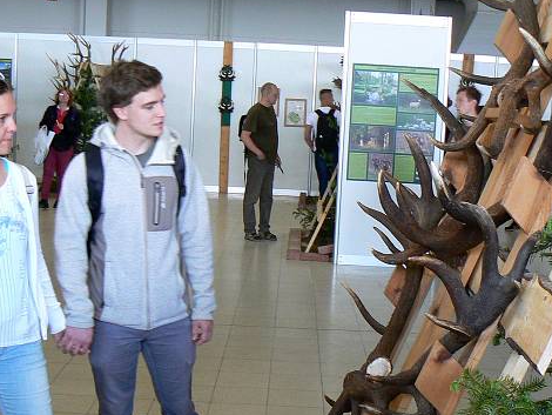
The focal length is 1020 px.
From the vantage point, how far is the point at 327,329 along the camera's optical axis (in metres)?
7.43

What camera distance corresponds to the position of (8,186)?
3189 millimetres

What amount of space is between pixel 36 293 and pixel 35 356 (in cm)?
20

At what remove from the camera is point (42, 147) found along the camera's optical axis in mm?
14645

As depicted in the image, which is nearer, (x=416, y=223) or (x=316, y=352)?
(x=416, y=223)

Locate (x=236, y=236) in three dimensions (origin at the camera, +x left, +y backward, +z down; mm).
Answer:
(478, -12450, 358)

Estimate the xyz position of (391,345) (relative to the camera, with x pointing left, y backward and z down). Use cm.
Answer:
(-34, -300, 41)

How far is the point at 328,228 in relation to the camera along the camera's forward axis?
38.0 ft

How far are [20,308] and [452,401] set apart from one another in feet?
4.51

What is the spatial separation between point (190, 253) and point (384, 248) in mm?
7331

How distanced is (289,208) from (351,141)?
5.81 metres

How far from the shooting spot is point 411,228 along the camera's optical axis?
107 inches

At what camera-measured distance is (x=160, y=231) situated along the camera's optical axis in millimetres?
3465

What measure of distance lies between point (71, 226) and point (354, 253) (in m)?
7.54

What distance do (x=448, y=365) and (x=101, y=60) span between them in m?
16.4

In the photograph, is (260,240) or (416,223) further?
(260,240)

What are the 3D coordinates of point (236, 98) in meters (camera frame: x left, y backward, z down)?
(0.70, -18.42, -1.94)

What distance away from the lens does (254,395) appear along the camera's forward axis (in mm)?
5619

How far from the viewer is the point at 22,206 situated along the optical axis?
3.19 m

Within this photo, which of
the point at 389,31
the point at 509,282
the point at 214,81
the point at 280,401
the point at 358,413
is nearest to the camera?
the point at 509,282

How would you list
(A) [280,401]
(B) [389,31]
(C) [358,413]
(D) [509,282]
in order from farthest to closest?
(B) [389,31]
(A) [280,401]
(C) [358,413]
(D) [509,282]

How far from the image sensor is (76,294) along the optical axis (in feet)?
11.1
